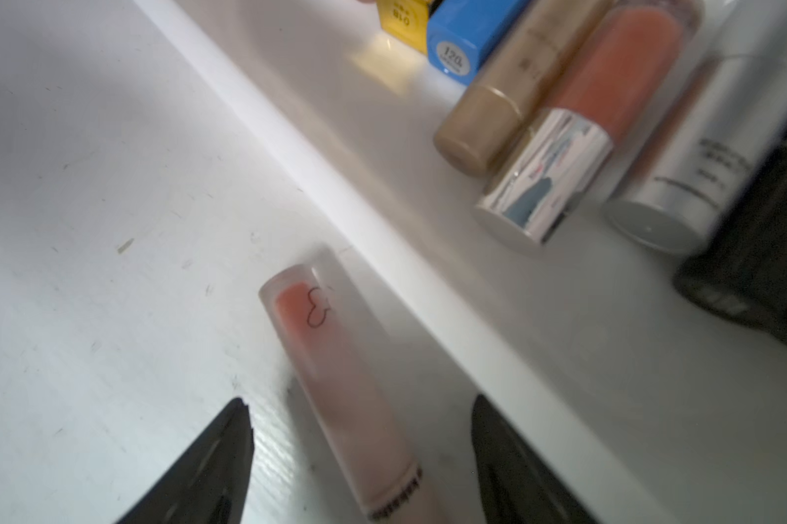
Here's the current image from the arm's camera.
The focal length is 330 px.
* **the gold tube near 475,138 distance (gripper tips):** 8.1cm
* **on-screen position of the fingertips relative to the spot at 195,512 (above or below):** above
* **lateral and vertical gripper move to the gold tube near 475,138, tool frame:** right by 3.3cm, then up by 6.6cm
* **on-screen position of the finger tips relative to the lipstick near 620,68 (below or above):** below
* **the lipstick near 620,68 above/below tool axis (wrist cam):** up by 8.3cm
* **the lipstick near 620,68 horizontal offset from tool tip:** right by 6.9cm
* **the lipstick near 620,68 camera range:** 8.9cm
